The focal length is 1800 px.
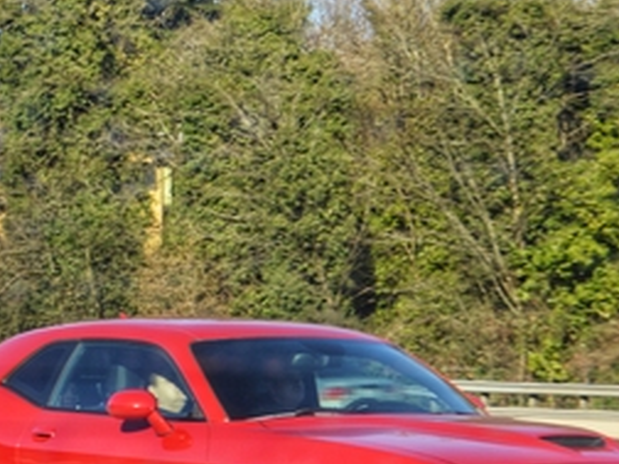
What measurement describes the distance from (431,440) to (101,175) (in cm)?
4073

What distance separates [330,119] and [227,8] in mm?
6028

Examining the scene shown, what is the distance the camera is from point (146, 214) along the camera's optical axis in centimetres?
4683

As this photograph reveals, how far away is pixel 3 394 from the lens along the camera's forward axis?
8.86 meters

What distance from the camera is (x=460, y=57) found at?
4043 centimetres

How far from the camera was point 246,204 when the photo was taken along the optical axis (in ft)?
140

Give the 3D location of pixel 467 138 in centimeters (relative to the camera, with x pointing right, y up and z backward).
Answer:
(348, 205, -3953)

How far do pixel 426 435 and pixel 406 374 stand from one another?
4.00 feet

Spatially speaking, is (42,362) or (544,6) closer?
(42,362)

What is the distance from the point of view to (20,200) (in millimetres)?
48579

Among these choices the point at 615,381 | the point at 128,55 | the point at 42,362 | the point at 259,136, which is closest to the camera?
the point at 42,362

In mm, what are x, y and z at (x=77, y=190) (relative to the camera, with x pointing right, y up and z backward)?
(-6154, 1105, -47704)

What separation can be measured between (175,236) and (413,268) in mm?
6856

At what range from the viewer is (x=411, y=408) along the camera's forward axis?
27.2 ft

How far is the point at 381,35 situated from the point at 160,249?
7.96 meters

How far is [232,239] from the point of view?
4277cm

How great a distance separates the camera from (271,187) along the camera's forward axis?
42428mm

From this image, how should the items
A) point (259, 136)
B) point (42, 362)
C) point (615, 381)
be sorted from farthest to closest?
point (259, 136) → point (615, 381) → point (42, 362)

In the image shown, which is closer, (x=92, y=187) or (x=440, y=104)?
(x=440, y=104)

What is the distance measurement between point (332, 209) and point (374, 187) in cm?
112

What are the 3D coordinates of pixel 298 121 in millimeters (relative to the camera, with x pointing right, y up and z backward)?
(-259, 2596, -42315)

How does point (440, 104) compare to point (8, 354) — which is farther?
point (440, 104)

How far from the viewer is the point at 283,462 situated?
7304mm
